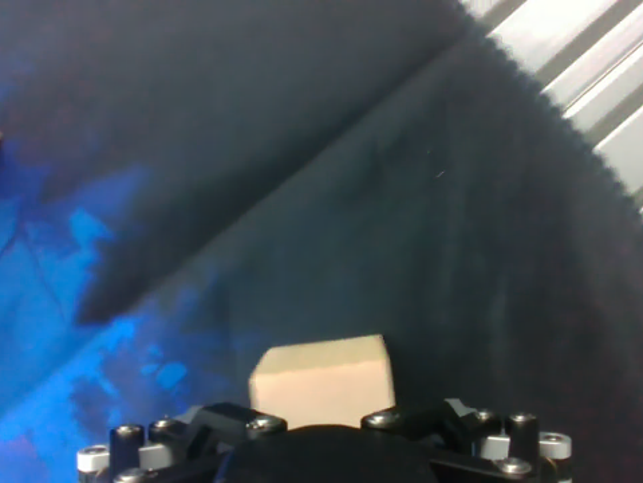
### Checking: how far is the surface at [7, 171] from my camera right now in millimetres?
It's roughly 320mm from the lens.

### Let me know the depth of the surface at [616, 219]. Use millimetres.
Approximately 305mm.

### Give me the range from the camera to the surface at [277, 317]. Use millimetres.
It's about 315mm away.

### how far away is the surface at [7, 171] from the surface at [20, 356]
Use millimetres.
Roughly 97mm in a straight line.

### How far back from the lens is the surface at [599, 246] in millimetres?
Close to 307mm.

